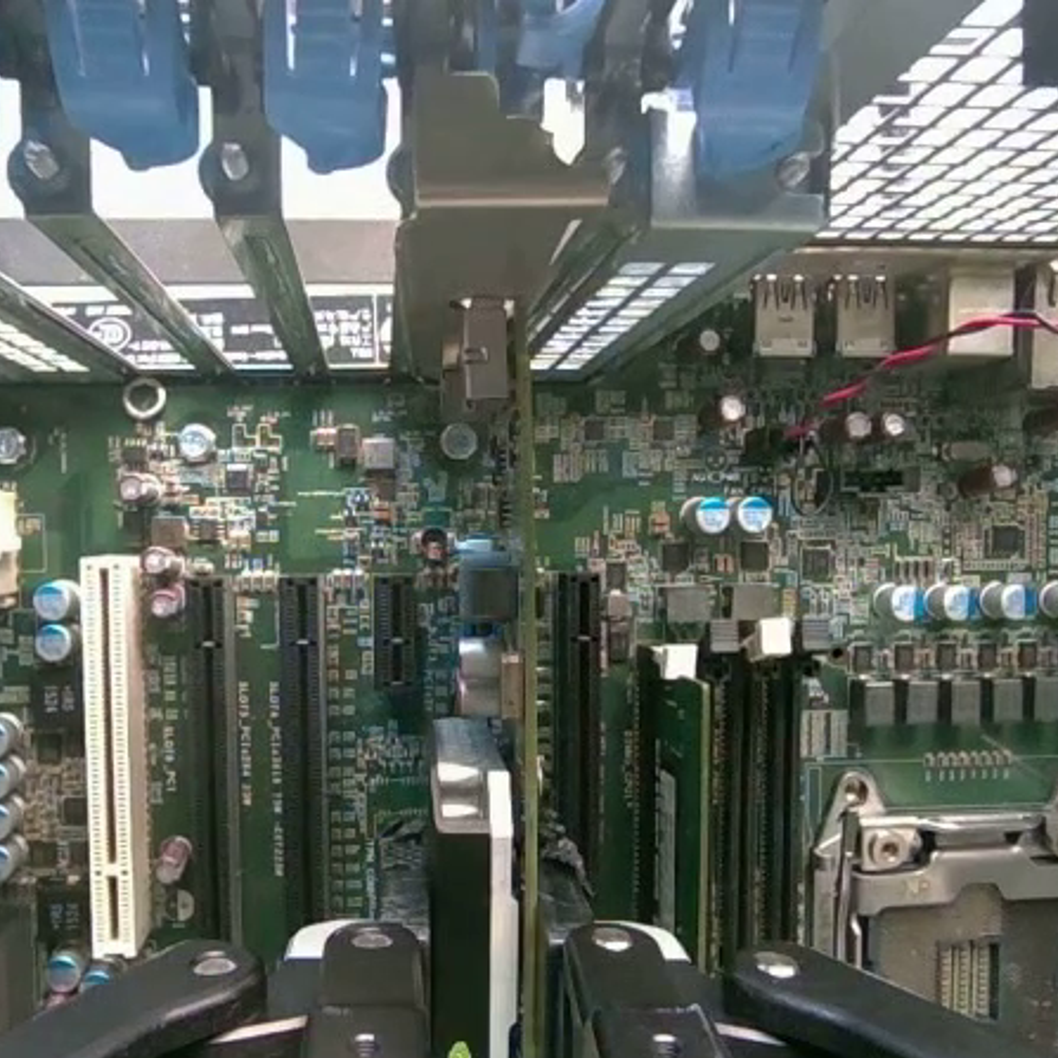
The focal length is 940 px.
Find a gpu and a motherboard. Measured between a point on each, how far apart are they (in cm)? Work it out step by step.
Gpu: pixel (476, 879), depth ≈ 12.6 cm
Motherboard: pixel (268, 524), depth ≈ 21.0 cm
Difference in the image plane ≈ 6.8 cm
Depth difference = 21.0 - 12.6 = 8.4 cm
Total distance = √(difference in the image plane² + depth difference²) = √(6.8² + 8.4²) = 10.8 cm
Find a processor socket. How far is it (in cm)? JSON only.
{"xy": [964, 910], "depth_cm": 21.9}
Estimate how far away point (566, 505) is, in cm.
21.3
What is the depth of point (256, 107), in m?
0.096
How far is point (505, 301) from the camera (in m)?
0.131
